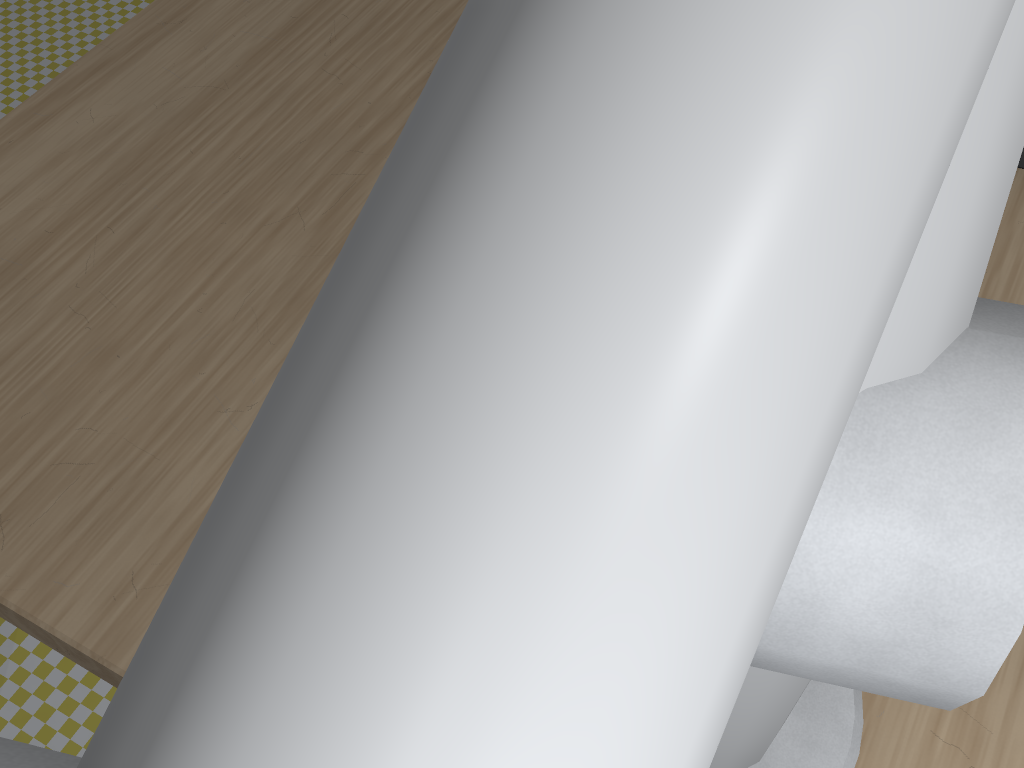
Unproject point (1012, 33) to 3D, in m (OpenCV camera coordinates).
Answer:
(0.093, -0.065, 0.202)

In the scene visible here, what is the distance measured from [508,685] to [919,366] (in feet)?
0.47

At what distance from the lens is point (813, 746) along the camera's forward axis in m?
0.37

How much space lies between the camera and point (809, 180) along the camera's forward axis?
0.425 ft

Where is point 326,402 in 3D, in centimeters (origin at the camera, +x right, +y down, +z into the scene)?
(-2.2, 0.2, 13.0)

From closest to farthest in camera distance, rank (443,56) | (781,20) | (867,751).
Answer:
(781,20) → (443,56) → (867,751)

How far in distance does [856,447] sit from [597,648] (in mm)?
121

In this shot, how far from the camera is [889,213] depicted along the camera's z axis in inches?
5.47

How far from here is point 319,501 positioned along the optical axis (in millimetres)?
124

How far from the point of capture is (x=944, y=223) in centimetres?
21.4

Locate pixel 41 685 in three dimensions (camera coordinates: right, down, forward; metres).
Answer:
(-0.584, 0.374, 1.358)

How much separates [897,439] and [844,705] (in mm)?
187

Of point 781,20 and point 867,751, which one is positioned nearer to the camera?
point 781,20

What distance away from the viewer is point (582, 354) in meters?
0.12

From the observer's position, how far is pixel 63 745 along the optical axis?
1314 mm

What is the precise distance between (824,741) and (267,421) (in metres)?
0.29

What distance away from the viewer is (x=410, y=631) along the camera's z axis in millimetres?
116

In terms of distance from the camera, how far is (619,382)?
0.398 ft

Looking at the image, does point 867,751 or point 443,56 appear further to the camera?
point 867,751

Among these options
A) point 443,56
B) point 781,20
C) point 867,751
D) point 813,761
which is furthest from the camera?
point 867,751

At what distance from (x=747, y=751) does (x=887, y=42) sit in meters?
0.26

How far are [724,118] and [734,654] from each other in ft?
0.21
